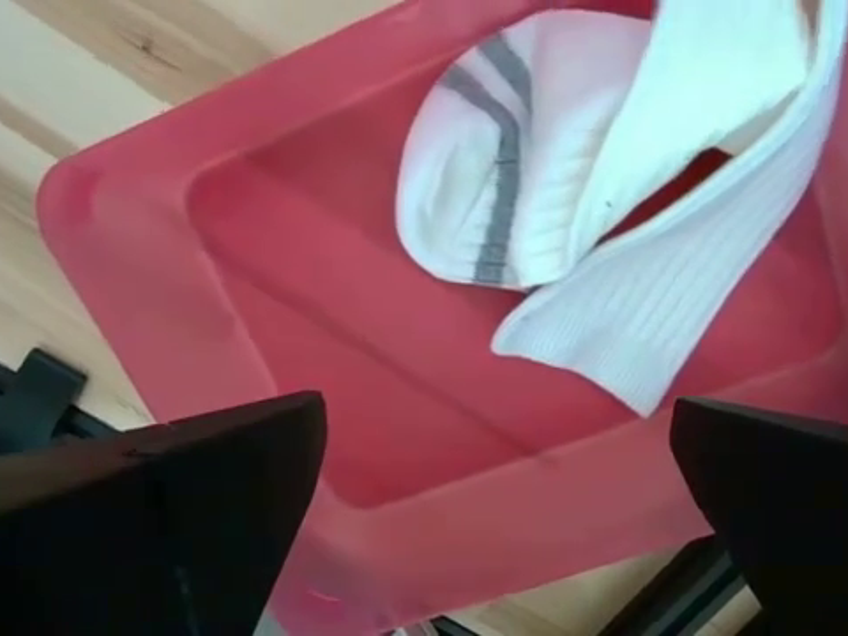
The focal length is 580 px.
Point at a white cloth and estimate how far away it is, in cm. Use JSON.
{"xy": [626, 90], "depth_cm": 15.3}
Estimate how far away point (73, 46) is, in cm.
21.4
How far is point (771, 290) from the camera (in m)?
0.227
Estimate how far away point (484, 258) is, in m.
0.214
